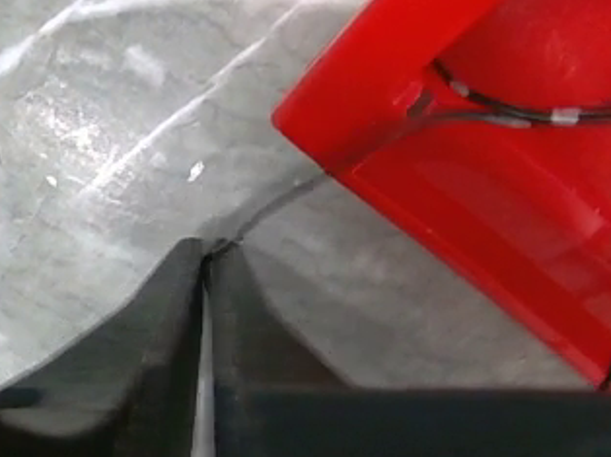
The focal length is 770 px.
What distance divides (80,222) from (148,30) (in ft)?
0.136

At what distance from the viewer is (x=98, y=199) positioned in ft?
0.499

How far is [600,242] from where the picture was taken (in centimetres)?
10.9

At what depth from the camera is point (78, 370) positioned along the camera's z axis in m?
0.084

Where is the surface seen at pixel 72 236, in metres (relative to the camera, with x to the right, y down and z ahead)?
(-0.048, 0.002, 0.154)

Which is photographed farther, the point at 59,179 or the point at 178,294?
the point at 59,179

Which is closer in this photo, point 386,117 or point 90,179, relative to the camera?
point 386,117

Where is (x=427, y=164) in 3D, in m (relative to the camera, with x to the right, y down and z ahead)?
(0.017, -0.009, 0.110)

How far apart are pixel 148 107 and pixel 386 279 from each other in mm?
58

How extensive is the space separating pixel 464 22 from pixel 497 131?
25mm

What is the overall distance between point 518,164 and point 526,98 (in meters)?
0.044

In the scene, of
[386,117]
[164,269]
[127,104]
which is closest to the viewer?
[386,117]

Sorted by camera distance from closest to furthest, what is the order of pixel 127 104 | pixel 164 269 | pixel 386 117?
pixel 386 117
pixel 164 269
pixel 127 104

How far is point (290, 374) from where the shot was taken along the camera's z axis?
3.31 inches

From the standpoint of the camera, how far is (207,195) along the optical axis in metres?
0.152

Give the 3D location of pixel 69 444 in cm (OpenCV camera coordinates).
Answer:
(-1.3, 1.2, 4.2)

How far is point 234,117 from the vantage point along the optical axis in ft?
0.485

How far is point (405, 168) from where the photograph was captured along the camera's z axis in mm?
111

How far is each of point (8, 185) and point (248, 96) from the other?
2.06 inches

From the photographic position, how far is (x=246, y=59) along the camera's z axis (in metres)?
0.145

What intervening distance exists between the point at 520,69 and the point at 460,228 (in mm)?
43

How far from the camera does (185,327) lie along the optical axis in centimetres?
10.5

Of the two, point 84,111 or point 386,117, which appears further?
point 84,111
